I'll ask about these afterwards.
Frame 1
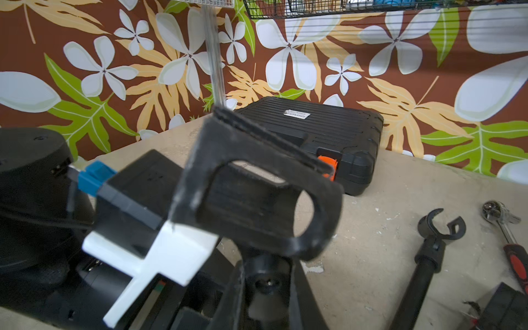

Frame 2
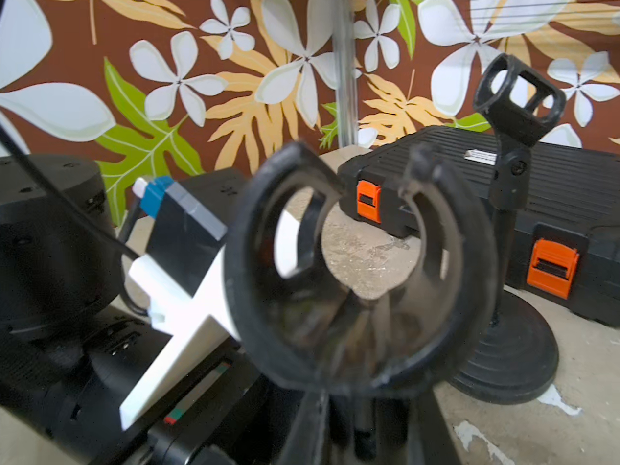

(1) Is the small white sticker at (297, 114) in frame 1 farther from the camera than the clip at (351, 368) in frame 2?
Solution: yes
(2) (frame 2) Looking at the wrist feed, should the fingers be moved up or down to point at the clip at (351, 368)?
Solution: up
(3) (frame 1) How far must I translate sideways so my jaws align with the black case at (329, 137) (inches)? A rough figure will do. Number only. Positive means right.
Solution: 5
